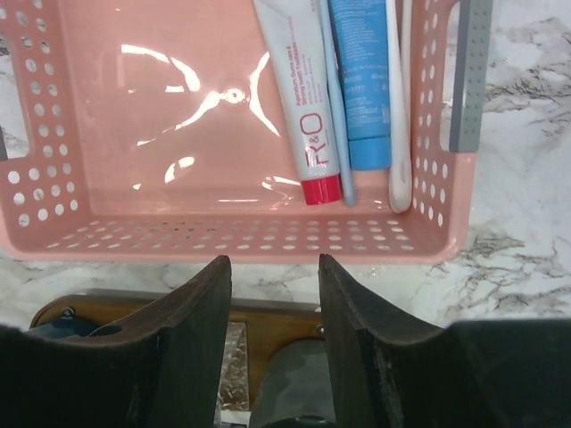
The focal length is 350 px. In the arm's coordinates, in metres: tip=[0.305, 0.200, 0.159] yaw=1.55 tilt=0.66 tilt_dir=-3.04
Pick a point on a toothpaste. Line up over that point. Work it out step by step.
Toothpaste: pixel (290, 22)
Where the gripper would land: (298, 204)
Error right in the picture ≈ -0.003 m
Error up in the picture ≈ 0.131 m
Picture right, in the arm's axes = (cos(yaw), sin(yaw)) = (cos(1.55), sin(1.55)) = (0.021, 1.000)
Picture up, in the arm's axes = (-sin(yaw), cos(yaw)) = (-1.000, 0.021)
Move = error right * picture right + error up * picture up = -0.003 * (0.021, 1.000) + 0.131 * (-1.000, 0.021) = (-0.131, 0.000) m
Target = tip + move = (0.305, 0.200) + (-0.131, 0.000) = (0.174, 0.200) m
Distance to move = sqrt((-0.131)^2 + 0.000^2) = 0.131 m
Lined up already (within 0.02 m)? 0.131 >= 0.02, so no
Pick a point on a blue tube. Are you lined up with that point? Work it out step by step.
Blue tube: pixel (359, 20)
Where the gripper would land: (298, 204)
Error right in the picture ≈ 0.044 m
Error up in the picture ≈ 0.129 m
Picture right, in the arm's axes = (cos(yaw), sin(yaw)) = (cos(1.55), sin(1.55)) = (0.021, 1.000)
Picture up, in the arm's axes = (-sin(yaw), cos(yaw)) = (-1.000, 0.021)
Move = error right * picture right + error up * picture up = 0.044 * (0.021, 1.000) + 0.129 * (-1.000, 0.021) = (-0.128, 0.047) m
Target = tip + move = (0.305, 0.200) + (-0.128, 0.047) = (0.177, 0.247) m
Distance to move = sqrt((-0.128)^2 + 0.047^2) = 0.136 m
Lined up (within 0.02 m)? 0.136 >= 0.02, so no
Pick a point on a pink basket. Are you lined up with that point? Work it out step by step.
Pink basket: pixel (159, 160)
Where the gripper would land: (298, 204)
Error right in the picture ≈ -0.115 m
Error up in the picture ≈ 0.037 m
Picture right, in the arm's axes = (cos(yaw), sin(yaw)) = (cos(1.55), sin(1.55)) = (0.021, 1.000)
Picture up, in the arm's axes = (-sin(yaw), cos(yaw)) = (-1.000, 0.021)
Move = error right * picture right + error up * picture up = -0.115 * (0.021, 1.000) + 0.037 * (-1.000, 0.021) = (-0.039, -0.114) m
Target = tip + move = (0.305, 0.200) + (-0.039, -0.114) = (0.266, 0.086) m
Distance to move = sqrt((-0.039)^2 + (-0.114)^2) = 0.120 m
Lined up (within 0.02 m)? 0.120 >= 0.02, so no
